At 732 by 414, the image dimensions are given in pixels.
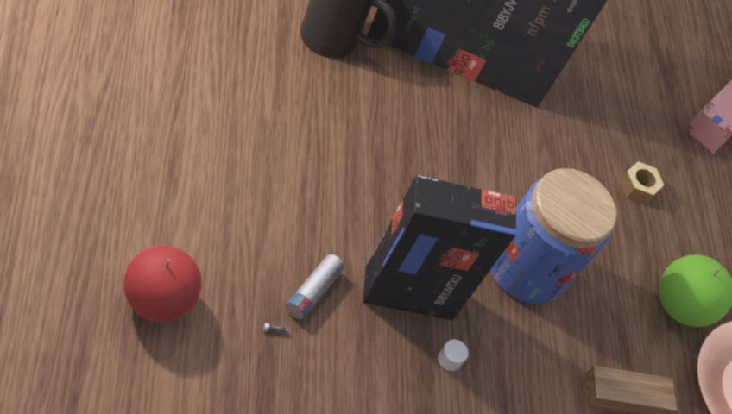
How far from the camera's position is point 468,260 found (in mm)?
975

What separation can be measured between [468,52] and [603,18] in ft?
0.808

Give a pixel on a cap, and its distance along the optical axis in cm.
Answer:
[452, 354], 102.5 cm

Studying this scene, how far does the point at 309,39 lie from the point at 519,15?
22.8cm

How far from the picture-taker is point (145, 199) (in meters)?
1.049

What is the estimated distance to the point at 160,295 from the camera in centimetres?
93.8

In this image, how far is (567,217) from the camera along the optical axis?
1014 mm

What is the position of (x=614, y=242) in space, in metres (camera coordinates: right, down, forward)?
(0.266, 0.038, 1.177)

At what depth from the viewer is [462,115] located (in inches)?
47.92

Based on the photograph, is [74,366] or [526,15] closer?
[74,366]

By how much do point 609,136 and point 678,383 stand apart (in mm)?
305

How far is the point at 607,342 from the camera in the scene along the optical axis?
1105 mm

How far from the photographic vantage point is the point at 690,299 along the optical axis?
1.095 metres

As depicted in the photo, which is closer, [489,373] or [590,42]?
[489,373]

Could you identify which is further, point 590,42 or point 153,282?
point 590,42

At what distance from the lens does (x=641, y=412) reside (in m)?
1.067

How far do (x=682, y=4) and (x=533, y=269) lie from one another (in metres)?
0.552

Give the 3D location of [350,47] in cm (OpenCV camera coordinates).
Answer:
(-1.8, -17.6, 120.6)

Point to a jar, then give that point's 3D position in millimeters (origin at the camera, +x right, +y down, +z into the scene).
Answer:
(555,235), at (175, 27, 1011)
